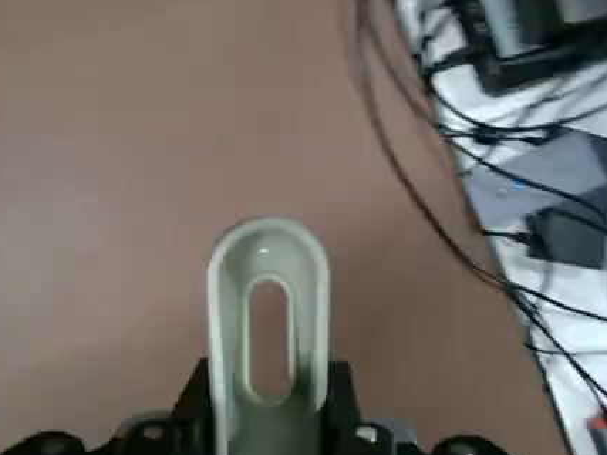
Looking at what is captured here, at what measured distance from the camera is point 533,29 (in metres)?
0.525

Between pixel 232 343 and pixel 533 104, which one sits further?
pixel 533 104

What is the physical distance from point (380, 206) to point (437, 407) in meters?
0.219

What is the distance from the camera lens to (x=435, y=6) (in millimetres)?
590

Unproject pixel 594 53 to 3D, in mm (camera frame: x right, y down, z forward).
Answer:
(308, -184, 572)

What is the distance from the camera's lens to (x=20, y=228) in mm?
496

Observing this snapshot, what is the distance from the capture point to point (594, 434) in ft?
2.019

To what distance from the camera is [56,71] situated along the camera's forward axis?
0.505 metres

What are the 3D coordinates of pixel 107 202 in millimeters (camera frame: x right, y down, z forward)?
(-183, -23, 513)

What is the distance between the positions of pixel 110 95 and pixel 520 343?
0.498 metres

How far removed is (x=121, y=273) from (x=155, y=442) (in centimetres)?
43.2

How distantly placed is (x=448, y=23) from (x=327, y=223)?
0.851 ft

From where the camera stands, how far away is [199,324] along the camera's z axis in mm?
530

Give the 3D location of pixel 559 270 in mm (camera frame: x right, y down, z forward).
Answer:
(286, 48, 614)

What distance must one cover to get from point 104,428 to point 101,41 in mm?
360

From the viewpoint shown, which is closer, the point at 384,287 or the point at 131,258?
the point at 131,258

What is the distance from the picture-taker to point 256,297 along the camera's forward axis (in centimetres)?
53.9

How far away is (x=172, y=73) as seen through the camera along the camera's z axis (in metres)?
0.528

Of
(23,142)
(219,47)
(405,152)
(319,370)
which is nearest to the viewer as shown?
(319,370)

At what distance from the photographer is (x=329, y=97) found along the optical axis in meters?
0.562

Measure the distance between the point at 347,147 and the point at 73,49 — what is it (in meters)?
0.280

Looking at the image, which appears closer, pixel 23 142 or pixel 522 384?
pixel 23 142

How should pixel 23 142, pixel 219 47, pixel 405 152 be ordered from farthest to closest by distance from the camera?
pixel 405 152, pixel 219 47, pixel 23 142
